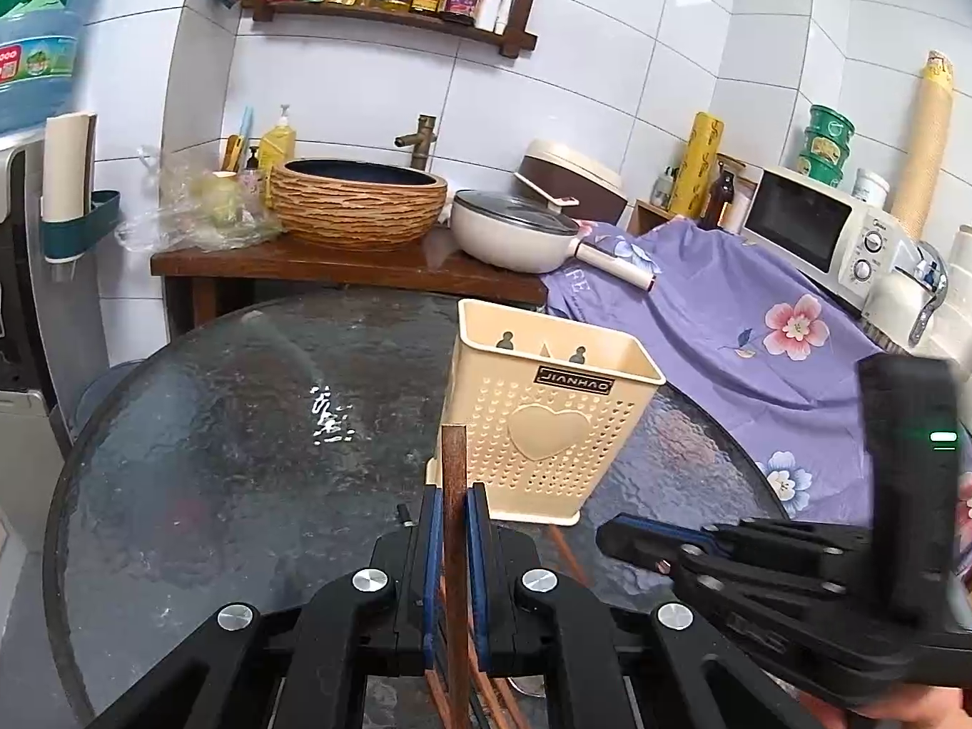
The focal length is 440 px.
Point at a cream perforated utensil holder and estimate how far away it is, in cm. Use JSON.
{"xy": [550, 396], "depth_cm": 27.6}
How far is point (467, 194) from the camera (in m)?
0.895
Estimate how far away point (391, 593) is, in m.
0.077
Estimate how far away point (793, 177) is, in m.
0.780
